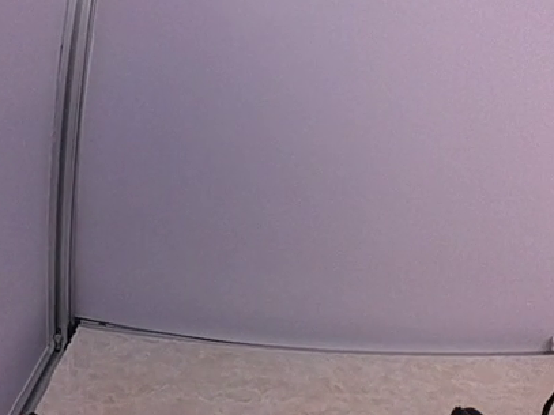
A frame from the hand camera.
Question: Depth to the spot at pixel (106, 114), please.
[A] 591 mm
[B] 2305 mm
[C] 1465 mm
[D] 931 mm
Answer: [A] 591 mm

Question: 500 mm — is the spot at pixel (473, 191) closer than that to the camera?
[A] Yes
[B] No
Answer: [B] No

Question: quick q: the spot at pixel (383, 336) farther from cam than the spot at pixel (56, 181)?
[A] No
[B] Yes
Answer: [B] Yes

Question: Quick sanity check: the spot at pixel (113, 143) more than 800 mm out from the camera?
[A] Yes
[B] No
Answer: [B] No

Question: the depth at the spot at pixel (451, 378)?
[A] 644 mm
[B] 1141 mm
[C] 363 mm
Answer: [A] 644 mm

